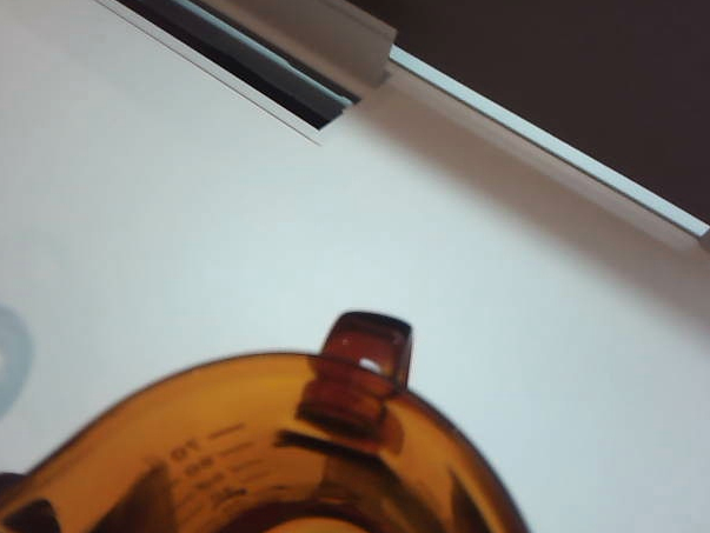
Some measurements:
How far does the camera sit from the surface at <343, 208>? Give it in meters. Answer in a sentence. The z-distance from the camera to the surface at <343, 208> is 0.395 meters.
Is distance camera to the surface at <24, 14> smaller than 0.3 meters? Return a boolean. false
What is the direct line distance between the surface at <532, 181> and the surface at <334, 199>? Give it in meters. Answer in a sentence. The surface at <334, 199> lies at a distance from the surface at <532, 181> of about 0.181 meters.
